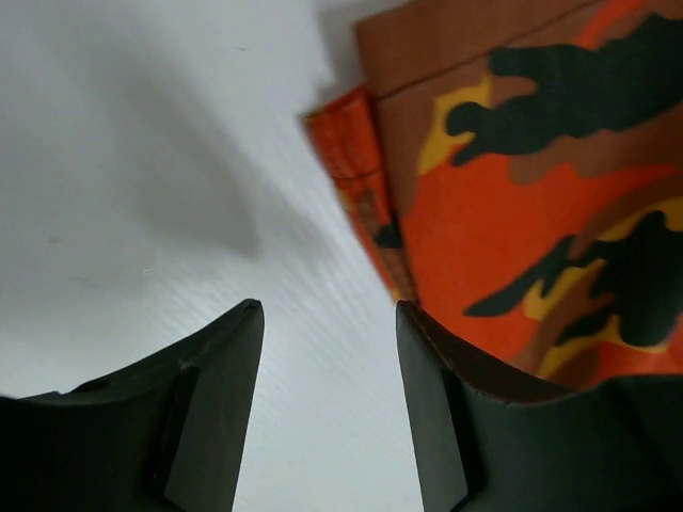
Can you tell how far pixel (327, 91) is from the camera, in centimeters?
14.2 cm.

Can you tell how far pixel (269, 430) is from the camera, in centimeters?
20.8 cm.

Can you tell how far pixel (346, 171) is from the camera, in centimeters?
15.2 cm.

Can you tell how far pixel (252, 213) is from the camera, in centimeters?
15.5 cm.

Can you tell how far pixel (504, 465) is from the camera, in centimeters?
5.8 cm.

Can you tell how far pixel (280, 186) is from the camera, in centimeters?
15.3 cm.

